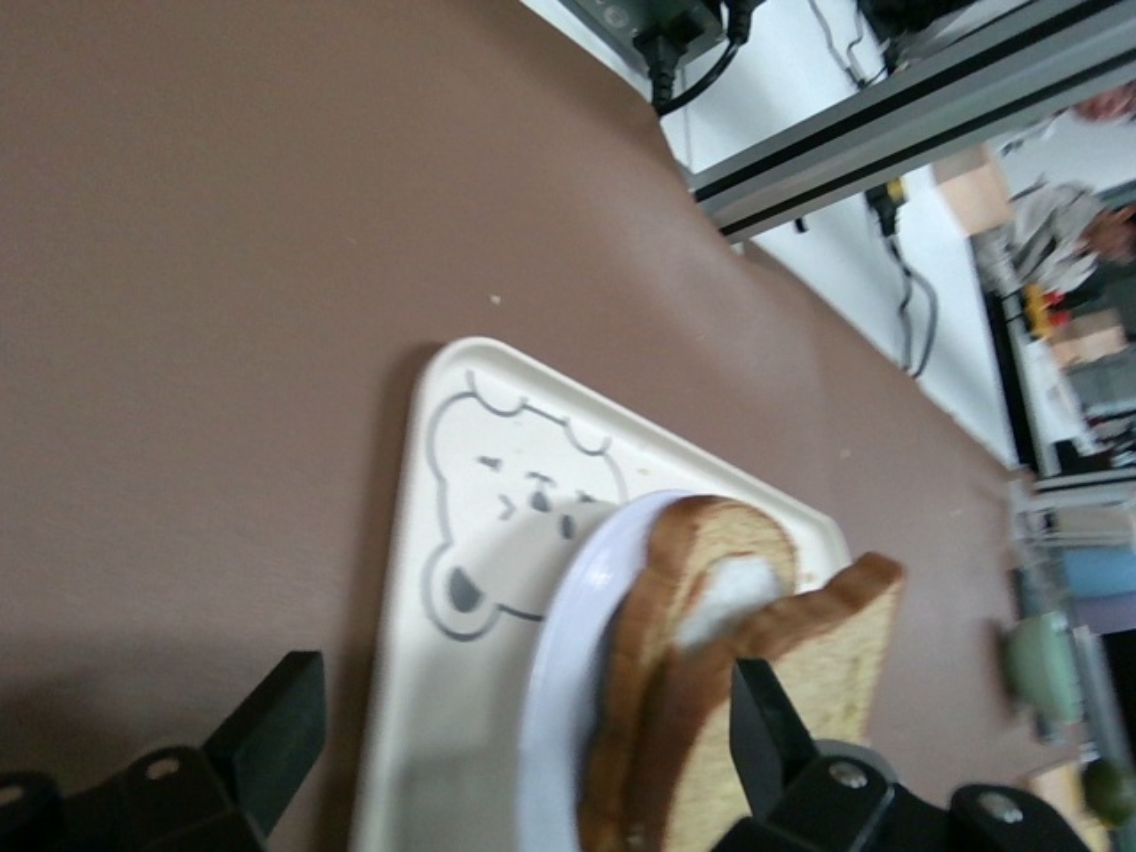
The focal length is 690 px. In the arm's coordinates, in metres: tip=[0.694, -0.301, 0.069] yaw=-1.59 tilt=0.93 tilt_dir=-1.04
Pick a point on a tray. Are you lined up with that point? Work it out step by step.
Tray: at (426, 710)
Going straight down, the gripper lands at: (361, 694)
Gap right in the image ≈ 0.023 m
Gap up in the image ≈ -0.007 m
Image right, in the arm's axes = (cos(yaw), sin(yaw)) = (cos(-1.59), sin(-1.59)) = (-0.019, -1.000)
Image up, in the arm's axes = (-sin(yaw), cos(yaw)) = (1.000, -0.019)
Move = gap right · image right + gap up · image up = 0.023 · (-0.019, -1.000) + (-0.007) · (1.000, -0.019) = (-0.007, -0.023) m
New position = tip + move = (0.694, -0.301) + (-0.007, -0.023) = (0.687, -0.324) m
Length of the move = √((-0.007)² + (-0.023)²) = 0.024 m
Lined up (within 0.02 m)? 0.024 ≥ 0.02, so no
